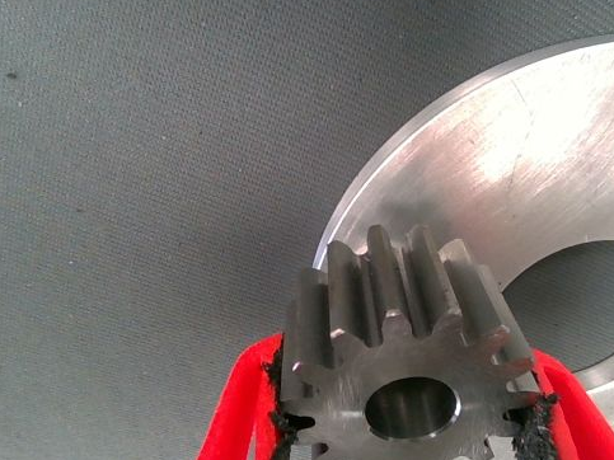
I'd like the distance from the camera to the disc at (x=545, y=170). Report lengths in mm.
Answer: 98 mm.
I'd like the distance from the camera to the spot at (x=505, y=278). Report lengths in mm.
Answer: 113 mm.
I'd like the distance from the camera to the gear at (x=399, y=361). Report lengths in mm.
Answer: 72 mm.
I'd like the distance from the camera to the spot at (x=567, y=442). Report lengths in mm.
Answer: 68 mm.
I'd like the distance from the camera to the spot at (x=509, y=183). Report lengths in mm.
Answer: 99 mm.
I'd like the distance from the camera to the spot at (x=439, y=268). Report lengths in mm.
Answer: 76 mm.
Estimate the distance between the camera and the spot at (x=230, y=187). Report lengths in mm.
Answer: Estimated at 107 mm.
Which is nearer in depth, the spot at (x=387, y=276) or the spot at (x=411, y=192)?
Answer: Pretty sure it's the spot at (x=387, y=276).
